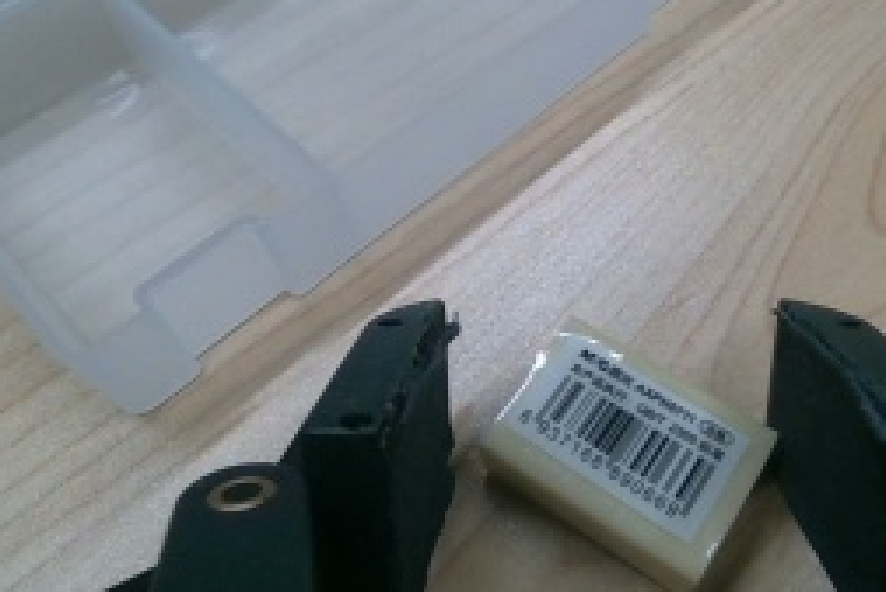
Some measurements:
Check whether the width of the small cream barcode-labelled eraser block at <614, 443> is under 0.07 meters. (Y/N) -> Y
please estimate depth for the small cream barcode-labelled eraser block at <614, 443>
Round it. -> ~0.10 meters
